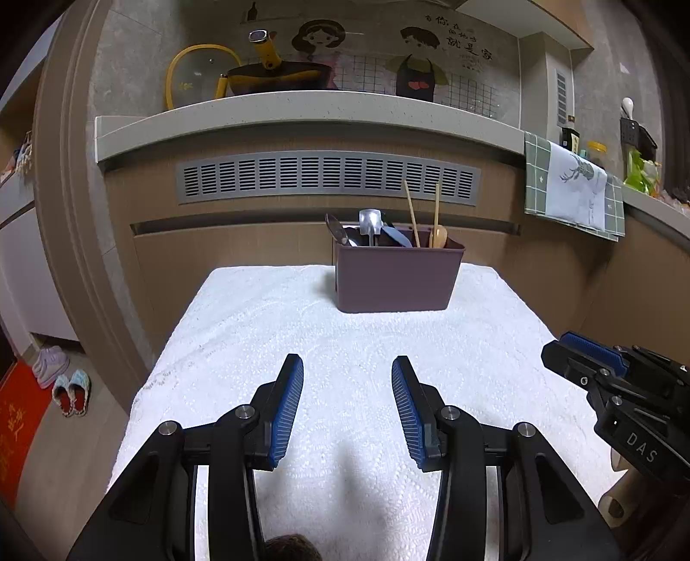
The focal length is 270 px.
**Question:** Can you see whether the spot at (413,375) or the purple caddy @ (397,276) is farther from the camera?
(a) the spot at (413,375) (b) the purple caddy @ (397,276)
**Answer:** b

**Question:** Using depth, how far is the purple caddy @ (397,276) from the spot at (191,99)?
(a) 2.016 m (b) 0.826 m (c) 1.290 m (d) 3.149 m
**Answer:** b

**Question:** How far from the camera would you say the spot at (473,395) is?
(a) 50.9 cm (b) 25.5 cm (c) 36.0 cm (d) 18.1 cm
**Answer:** b

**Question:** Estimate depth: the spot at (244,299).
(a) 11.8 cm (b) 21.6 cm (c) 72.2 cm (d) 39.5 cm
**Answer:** d

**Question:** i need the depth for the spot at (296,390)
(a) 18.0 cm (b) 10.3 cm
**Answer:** b

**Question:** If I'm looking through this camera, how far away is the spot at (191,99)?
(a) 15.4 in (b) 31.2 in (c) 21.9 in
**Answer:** c

